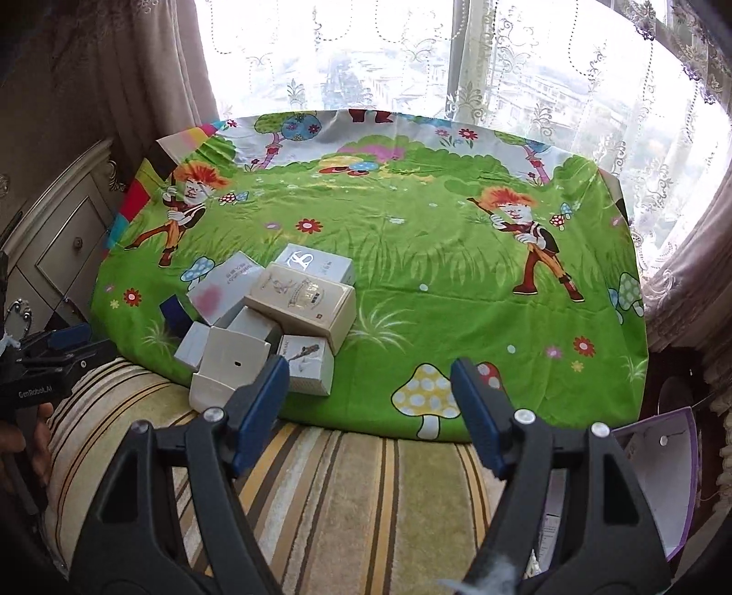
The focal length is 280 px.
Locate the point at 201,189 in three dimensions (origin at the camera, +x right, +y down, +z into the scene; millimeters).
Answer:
(-338, -191, 469)

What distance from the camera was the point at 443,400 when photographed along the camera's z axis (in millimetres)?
236

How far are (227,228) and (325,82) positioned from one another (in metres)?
0.445

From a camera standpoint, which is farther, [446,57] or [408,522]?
[446,57]

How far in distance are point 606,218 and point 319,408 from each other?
18.54 inches

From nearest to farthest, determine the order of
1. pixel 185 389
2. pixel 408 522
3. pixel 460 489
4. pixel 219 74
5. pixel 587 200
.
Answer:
pixel 408 522 < pixel 460 489 < pixel 185 389 < pixel 587 200 < pixel 219 74

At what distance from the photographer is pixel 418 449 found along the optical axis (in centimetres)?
20.0

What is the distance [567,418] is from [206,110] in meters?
0.877

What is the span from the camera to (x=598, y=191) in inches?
13.24

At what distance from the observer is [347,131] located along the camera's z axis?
58.2cm

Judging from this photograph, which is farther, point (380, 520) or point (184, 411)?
point (184, 411)

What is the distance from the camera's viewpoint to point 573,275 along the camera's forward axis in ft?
1.088

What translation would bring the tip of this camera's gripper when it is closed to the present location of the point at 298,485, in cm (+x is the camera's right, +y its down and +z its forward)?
(-4.9, 9.7, 1.8)

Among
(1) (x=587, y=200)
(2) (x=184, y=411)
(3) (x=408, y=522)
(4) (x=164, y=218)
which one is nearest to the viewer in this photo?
(3) (x=408, y=522)

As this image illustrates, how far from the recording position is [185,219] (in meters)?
0.422

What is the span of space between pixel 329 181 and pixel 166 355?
1.260 feet

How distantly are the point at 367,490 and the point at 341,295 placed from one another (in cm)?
16.3

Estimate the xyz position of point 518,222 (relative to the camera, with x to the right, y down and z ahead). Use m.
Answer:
(0.239, -0.101, 0.405)

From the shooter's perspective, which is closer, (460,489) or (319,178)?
(460,489)

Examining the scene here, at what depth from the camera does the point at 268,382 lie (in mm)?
93

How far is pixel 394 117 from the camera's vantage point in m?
0.575

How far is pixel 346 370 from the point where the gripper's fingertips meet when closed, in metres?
0.138

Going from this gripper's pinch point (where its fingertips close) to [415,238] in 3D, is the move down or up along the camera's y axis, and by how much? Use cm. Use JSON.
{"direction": "up", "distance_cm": 9.8}

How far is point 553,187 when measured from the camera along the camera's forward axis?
0.445 m

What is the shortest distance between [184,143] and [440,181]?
53.4cm

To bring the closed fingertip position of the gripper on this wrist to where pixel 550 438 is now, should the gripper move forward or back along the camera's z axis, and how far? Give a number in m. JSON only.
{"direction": "back", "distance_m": 0.070}

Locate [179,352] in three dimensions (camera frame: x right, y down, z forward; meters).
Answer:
(-0.183, 0.065, 0.219)
